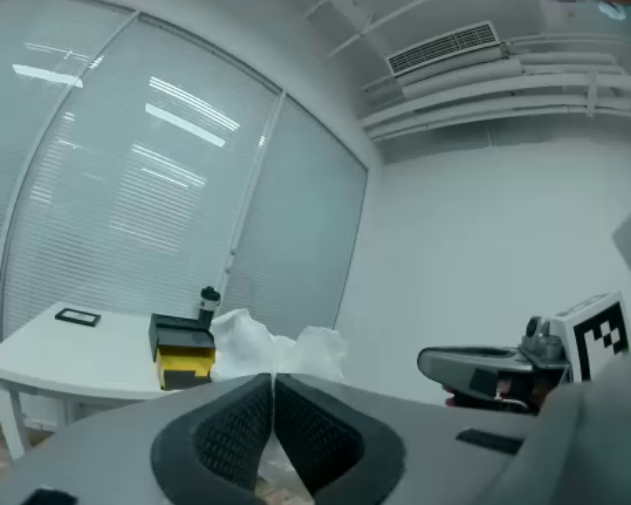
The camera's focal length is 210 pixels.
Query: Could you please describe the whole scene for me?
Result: The view looks past two black gripper fingers into a white room with large glass panels and blinds on the left. A white table holds a black and yellow box-like object, a dark bottle-shaped item and a flat black frame, with crumpled white material nearby. On the right is another device with a black and white checkered marker, and pipes and a vent run along the ceiling.
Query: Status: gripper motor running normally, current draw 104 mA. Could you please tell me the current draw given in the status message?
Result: The current draw is 104 mA.
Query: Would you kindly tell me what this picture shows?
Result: It shows a gripper's view of a white room with a table holding a few items, glass panels with blinds, and a second device bearing a checkered marker.
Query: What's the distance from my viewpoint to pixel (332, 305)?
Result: around 1.66 m
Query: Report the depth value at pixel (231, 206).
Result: around 1.02 m
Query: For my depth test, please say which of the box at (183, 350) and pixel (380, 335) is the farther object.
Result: pixel (380, 335)
